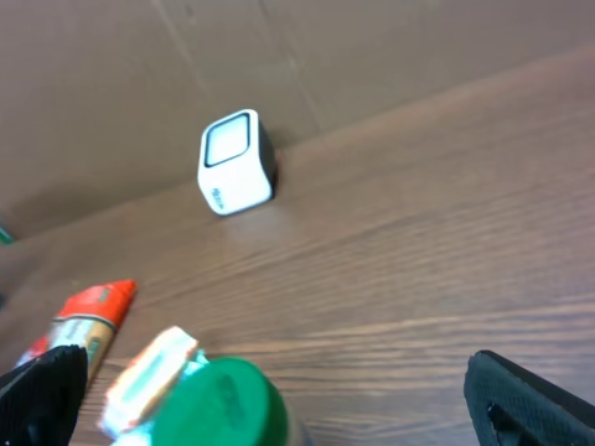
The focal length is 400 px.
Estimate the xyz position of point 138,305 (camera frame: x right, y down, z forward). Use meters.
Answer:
(-0.185, 0.096, 0.457)

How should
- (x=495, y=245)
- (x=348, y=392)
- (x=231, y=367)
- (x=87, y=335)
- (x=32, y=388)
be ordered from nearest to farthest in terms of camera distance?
1. (x=32, y=388)
2. (x=231, y=367)
3. (x=348, y=392)
4. (x=495, y=245)
5. (x=87, y=335)

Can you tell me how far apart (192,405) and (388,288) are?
0.178 meters

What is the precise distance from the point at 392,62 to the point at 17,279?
724 mm

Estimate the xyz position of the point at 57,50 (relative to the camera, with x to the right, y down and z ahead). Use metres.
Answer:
(-0.380, -0.274, 0.610)

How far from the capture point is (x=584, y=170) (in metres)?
0.331

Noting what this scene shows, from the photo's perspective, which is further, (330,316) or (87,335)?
(87,335)

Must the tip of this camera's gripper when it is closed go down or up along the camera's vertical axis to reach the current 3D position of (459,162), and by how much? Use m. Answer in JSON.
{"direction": "up", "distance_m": 0.095}

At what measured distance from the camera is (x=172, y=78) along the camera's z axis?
1.990 ft

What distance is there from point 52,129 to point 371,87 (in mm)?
574

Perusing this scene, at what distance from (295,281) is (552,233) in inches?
8.08

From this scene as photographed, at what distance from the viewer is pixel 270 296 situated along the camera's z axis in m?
0.372

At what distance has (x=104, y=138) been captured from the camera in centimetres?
70.2

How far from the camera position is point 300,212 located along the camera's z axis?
46.6cm

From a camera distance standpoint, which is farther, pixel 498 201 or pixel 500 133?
pixel 500 133

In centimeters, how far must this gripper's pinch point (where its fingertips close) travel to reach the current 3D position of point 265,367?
22.9

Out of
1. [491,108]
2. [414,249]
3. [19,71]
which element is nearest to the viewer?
[414,249]

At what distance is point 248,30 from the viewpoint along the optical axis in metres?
0.542

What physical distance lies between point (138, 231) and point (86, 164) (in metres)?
0.232

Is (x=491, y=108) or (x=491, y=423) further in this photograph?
(x=491, y=108)

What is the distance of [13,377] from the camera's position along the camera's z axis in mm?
72

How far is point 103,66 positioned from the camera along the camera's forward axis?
24.19 inches

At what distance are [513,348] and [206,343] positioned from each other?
0.789ft

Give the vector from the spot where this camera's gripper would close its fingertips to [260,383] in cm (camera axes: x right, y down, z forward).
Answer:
(-1.2, 4.3, 9.9)

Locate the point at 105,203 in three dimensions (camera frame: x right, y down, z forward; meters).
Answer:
(-0.396, -0.040, 0.808)

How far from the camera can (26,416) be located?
2.86 inches

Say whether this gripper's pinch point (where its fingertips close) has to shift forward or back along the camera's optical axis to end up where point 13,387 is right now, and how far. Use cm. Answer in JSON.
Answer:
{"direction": "back", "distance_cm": 2.6}
